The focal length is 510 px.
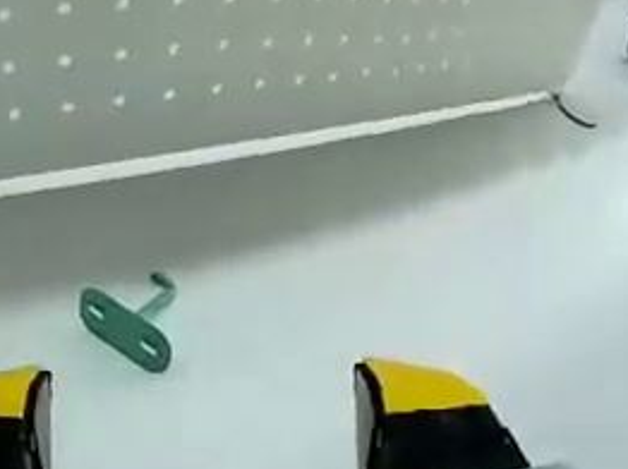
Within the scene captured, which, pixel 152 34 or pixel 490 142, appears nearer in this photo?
pixel 152 34

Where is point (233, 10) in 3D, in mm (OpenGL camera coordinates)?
(-36, 106, -221)

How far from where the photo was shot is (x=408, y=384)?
0.10 meters

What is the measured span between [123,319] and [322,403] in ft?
0.28

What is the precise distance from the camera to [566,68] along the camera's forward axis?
1.547 feet

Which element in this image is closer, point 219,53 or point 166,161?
point 219,53

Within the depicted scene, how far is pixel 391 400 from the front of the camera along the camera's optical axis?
9.3 cm

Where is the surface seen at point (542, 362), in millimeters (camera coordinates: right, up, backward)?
(123, -71, -245)

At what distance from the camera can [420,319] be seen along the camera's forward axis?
9.72 inches

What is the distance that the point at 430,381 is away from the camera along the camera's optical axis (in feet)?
0.32

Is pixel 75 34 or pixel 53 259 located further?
pixel 53 259

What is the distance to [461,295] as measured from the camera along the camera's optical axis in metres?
0.27

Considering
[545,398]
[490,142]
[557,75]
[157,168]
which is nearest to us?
[545,398]

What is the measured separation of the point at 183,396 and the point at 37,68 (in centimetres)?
15.3

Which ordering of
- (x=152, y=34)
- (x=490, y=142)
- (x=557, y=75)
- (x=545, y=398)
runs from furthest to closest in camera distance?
(x=557, y=75), (x=490, y=142), (x=545, y=398), (x=152, y=34)

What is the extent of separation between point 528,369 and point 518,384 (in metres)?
0.01

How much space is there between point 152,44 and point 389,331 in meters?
0.17

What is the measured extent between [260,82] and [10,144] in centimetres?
13.6

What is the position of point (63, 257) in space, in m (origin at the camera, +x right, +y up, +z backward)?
(-0.113, -0.014, -0.213)

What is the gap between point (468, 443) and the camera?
0.08 meters

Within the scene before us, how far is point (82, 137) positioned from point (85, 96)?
0.02 meters

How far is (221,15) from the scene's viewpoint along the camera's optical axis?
0.22 m

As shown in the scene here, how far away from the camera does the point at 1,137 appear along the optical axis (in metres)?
0.20
